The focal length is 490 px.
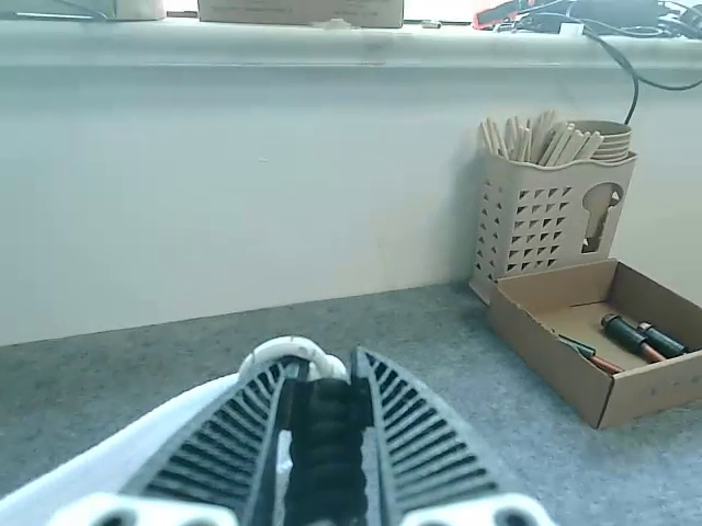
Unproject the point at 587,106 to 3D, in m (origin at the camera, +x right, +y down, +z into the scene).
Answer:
(0.298, -0.208, 0.660)

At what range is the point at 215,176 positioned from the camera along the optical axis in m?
0.55

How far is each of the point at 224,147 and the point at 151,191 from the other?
9.1cm

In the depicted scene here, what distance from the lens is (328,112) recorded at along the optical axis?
0.56 meters

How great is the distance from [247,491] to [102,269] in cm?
54.4

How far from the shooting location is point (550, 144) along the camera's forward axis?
0.65 metres

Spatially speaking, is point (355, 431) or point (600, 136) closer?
point (355, 431)

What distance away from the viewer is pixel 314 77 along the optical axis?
54.1 cm

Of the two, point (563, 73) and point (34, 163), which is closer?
point (34, 163)

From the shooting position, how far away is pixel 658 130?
689mm

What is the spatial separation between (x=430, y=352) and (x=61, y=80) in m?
0.47

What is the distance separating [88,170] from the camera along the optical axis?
51.1 centimetres

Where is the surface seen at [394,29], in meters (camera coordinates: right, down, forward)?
(0.034, -0.258, 0.546)

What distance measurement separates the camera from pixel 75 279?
1.806ft

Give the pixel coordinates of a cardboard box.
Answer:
(598, 341)

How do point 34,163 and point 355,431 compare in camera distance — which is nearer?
point 355,431

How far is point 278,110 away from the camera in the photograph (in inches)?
21.37

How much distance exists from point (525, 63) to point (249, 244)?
0.40 meters
